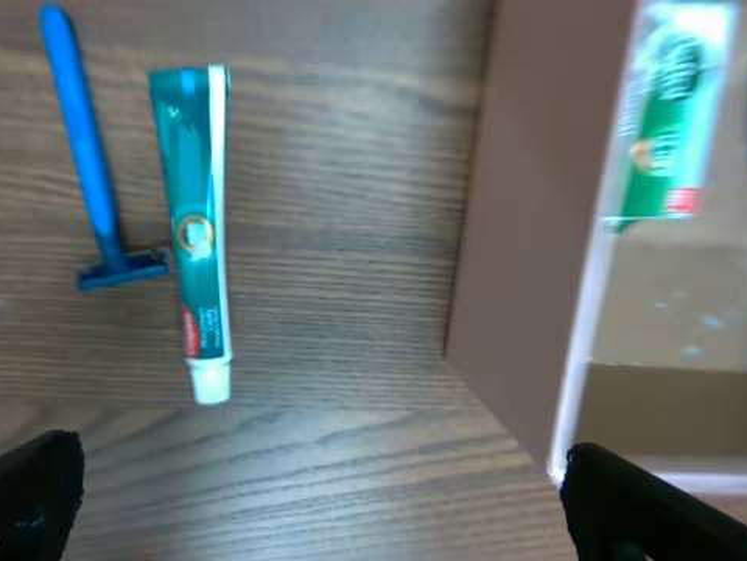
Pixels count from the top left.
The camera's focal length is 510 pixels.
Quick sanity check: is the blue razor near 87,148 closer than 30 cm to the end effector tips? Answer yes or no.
Yes
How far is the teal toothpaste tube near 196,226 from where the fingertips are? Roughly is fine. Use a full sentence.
The Euclidean distance from the gripper fingertips to the teal toothpaste tube near 196,226 is 14 cm.
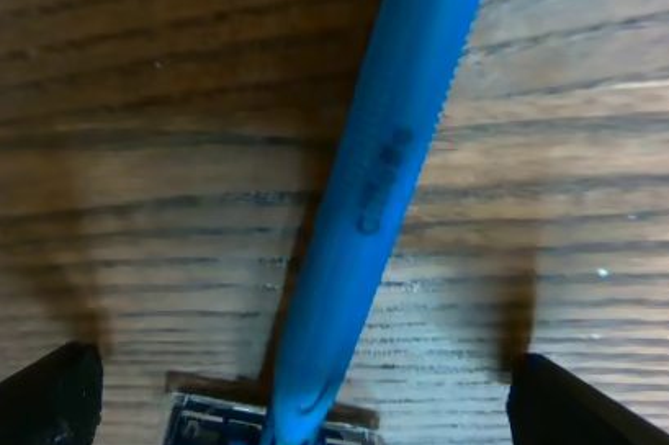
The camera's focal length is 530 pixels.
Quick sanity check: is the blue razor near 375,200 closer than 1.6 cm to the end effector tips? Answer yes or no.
No
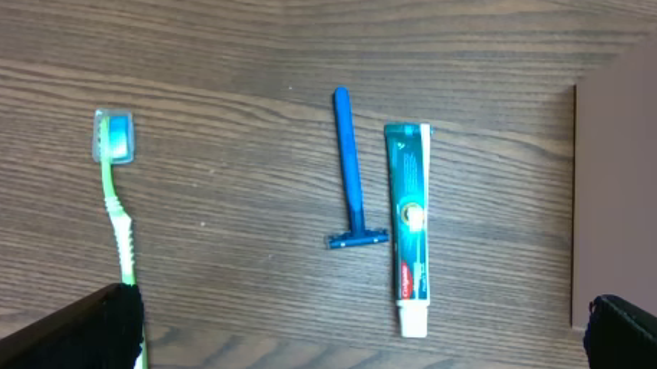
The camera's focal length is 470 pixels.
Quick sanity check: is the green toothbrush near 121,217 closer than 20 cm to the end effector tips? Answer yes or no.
No
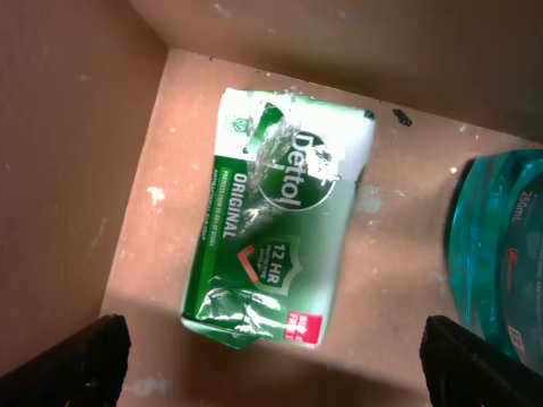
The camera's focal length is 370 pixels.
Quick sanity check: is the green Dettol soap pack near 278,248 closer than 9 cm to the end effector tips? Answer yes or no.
Yes
